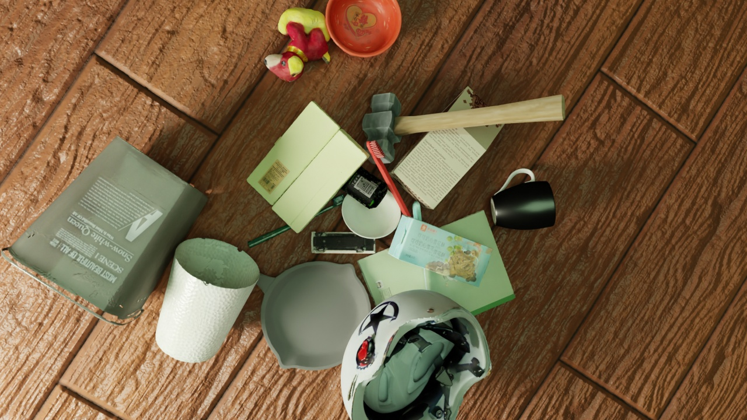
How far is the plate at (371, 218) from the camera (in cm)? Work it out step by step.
Opposite edges: (341, 214), (401, 214)
Real size across the line of sight ≈ 10.6 cm
Apparent size = 401 - 341 = 60 px
Focal length ≈ 540 px
Distance from the camera = focal length · real size / apparent size = 540 · 10.6 / 60 = 95.4 cm
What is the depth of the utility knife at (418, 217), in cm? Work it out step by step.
Opposite edges: (415, 201), (427, 289)
Real size across the line of sight ≈ 16.0 cm
Apparent size = √((427 - 415)² + (289 - 201)²) = 89 px
Distance from the camera = focal length · real size / apparent size = 540 · 16.0 / 89 = 97.1 cm
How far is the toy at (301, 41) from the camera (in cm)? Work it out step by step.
Opposite edges: (293, 7), (293, 81)
Real size across the line of sight ≈ 12.6 cm
Apparent size = 81 - 7 = 74 px
Distance from the camera = focal length · real size / apparent size = 540 · 12.6 / 74 = 91.9 cm
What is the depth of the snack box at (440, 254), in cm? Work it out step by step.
Opposite edges: (393, 234), (486, 268)
Real size across the line of sight ≈ 17.2 cm
Apparent size = √((486 - 393)² + (268 - 234)²) = 99 px
Distance from the camera = focal length · real size / apparent size = 540 · 17.2 / 99 = 93.8 cm
